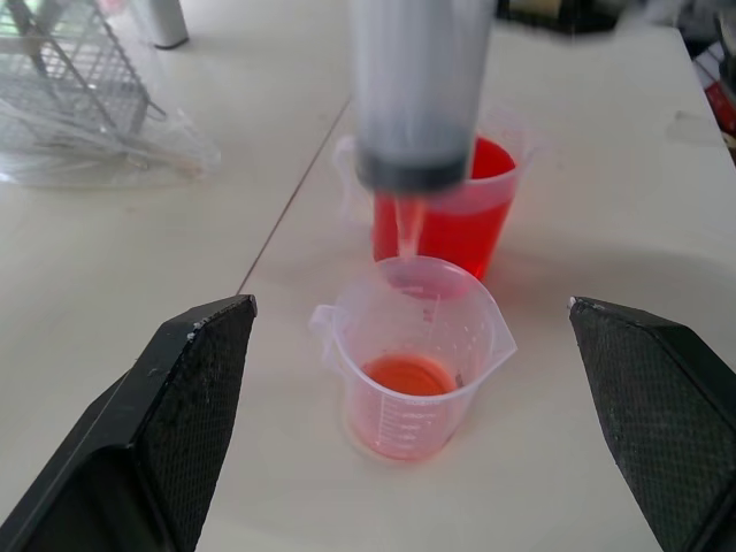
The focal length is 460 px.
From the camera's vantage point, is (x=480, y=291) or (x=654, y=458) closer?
(x=654, y=458)

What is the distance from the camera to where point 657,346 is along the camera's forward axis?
0.071m

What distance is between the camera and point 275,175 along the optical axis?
0.394m

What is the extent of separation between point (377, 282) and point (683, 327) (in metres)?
0.166

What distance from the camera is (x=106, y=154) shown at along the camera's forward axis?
358mm

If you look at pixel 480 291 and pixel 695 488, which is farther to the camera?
pixel 480 291

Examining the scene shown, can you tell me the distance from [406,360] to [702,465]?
0.701 ft

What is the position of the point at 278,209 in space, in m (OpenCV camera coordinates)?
(-0.072, -0.056, 0.367)

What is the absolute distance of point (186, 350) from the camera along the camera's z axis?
69 millimetres

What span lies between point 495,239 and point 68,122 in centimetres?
31.4

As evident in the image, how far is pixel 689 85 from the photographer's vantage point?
52.2cm

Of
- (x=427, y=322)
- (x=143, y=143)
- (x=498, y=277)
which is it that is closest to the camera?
(x=427, y=322)

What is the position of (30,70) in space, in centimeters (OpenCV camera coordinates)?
(-21.8, -13.5, 29.1)

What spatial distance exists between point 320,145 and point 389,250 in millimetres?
177

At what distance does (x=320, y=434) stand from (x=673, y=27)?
71.9cm

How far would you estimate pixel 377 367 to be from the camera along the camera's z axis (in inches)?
10.65

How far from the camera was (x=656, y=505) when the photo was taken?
71 millimetres

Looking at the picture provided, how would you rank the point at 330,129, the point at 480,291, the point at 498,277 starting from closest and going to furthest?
the point at 480,291 → the point at 498,277 → the point at 330,129

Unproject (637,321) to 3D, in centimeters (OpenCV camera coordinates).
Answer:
(4.6, 0.7, 7.7)

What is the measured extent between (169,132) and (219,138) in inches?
1.68

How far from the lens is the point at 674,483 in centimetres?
6.7

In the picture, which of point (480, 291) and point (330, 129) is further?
point (330, 129)

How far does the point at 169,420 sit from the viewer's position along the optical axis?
62mm
